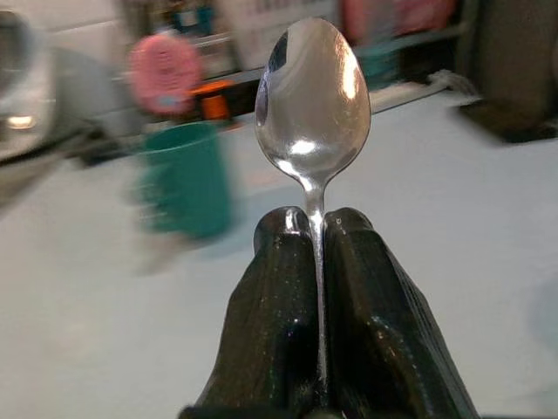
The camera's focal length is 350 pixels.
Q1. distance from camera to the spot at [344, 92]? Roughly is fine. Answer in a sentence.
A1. Relative to the camera, the spot at [344, 92] sits at a depth of 12 cm.

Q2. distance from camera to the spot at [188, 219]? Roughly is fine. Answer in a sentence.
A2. Relative to the camera, the spot at [188, 219] sits at a depth of 31 cm.

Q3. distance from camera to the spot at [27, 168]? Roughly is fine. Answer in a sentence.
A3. Relative to the camera, the spot at [27, 168] sits at a depth of 72 cm.

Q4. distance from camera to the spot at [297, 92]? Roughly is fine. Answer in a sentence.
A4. Relative to the camera, the spot at [297, 92] sits at a depth of 12 cm.

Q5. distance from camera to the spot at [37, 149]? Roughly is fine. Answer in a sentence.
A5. Relative to the camera, the spot at [37, 149] sits at a depth of 81 cm.

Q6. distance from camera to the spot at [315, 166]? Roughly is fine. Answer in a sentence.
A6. Relative to the camera, the spot at [315, 166] sits at a depth of 12 cm.

